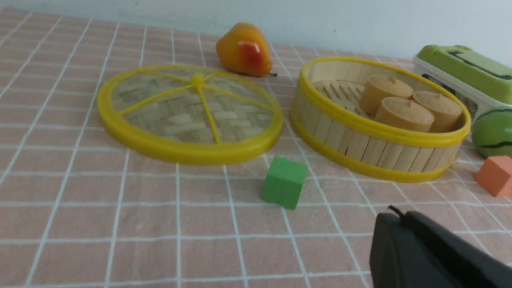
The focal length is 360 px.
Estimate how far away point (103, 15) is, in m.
0.681
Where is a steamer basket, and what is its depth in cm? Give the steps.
Location: (395, 154)
Opposite edges: (296, 93), (459, 146)
Size in pixels = sqrt((459 - 296)^2 + (146 - 93)^2) = 171 px
Actual size ≈ 19.7 cm
Distance from the camera = focal length * actual size / size in pixels = 360 * 19.7 / 171 = 41.5 cm
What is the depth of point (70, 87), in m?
0.444
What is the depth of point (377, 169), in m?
0.407
